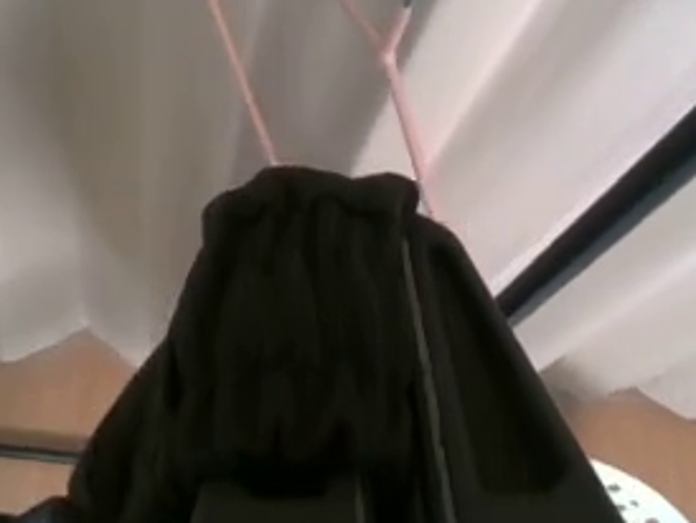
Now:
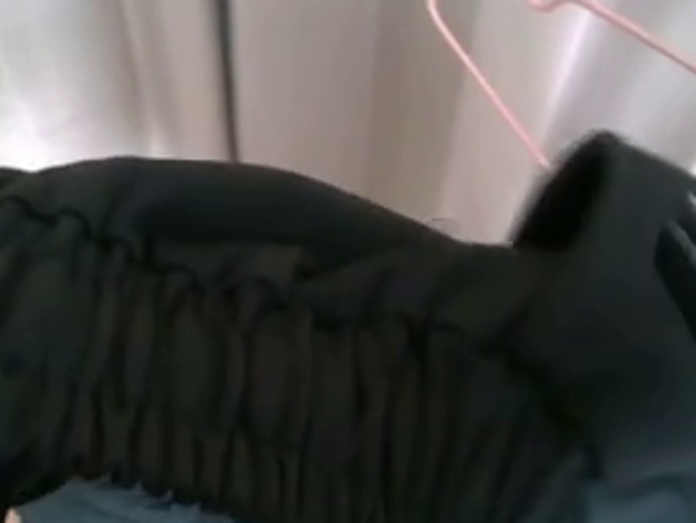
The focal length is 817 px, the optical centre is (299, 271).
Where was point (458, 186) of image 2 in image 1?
[170, 97]
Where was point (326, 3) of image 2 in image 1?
out of view
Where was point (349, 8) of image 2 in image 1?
out of view
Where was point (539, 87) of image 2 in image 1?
out of view
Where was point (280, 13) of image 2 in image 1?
out of view
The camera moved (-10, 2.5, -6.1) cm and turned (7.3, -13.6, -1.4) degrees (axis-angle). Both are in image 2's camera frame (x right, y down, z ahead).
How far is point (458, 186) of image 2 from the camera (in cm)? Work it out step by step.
In image 1: (170, 97)
Lens distortion: small
With the camera's turn undone = (170, 97) rotated by (-7.3, 13.6, 1.4) degrees = (369, 204)
Parallax in x = 369 − 458 = -89 px
Pixels from centre = 369 − 299 = 70 px
Depth = (focal length × move right − pixels from centre × move ahead) / parallax = (817 × (-10) − 70 × (-6.1)) / (-89) = (-8170 − (-427)) / (-89) = -7743 / (-89) = 87.0 cm
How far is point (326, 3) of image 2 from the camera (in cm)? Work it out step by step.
In image 1: out of view, so can't triangulate
Depth by eye ≈ 72.2 cm
